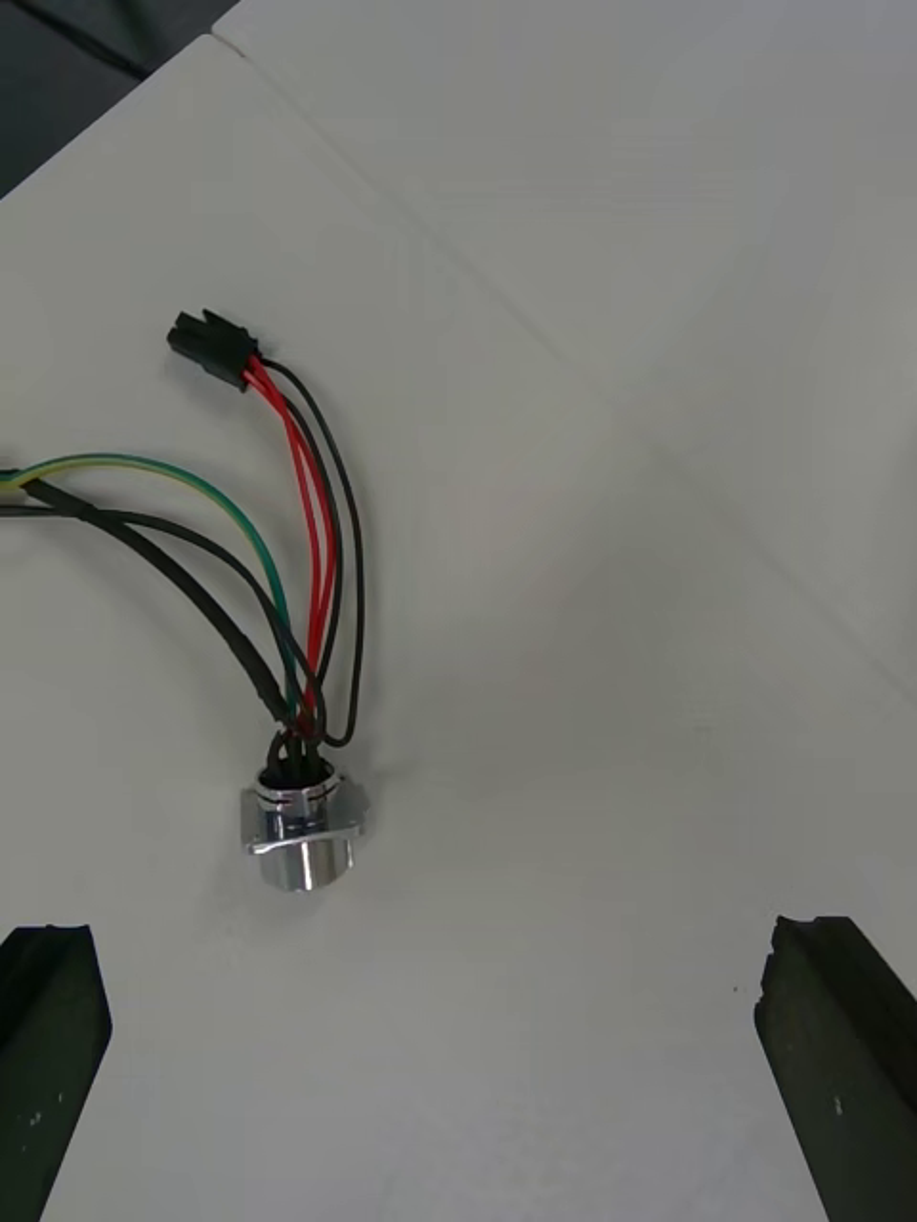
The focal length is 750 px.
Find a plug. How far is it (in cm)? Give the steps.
Position in the image: (211, 350)
Opposite edges: (174, 321), (249, 363)
Apparent size = sqrt((249 - 174)^2 + (363 - 321)^2) = 86 px
True size ≈ 2.6 cm
Distance = focal length * true size / apparent size = 750 * 2.6 / 86 = 22.7 cm
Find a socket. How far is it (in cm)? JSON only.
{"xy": [302, 841], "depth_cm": 19.8}
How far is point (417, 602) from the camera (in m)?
0.229
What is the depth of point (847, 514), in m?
0.252
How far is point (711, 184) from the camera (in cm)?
25.7
